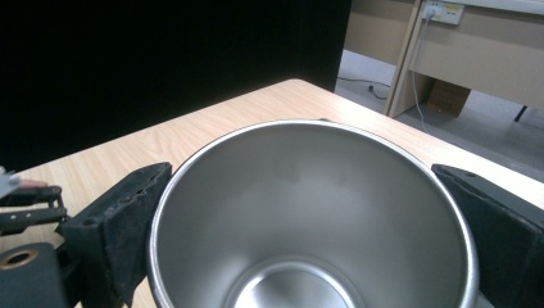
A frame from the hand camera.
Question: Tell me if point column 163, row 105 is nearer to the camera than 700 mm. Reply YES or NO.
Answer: NO

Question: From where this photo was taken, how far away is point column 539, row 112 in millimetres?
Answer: 1842 mm

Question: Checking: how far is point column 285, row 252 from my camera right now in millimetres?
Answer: 103 mm

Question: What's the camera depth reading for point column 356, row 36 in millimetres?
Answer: 1683 mm

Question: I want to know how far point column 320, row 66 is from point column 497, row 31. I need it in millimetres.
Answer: 766 mm

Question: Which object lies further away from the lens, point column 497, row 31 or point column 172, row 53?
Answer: point column 497, row 31

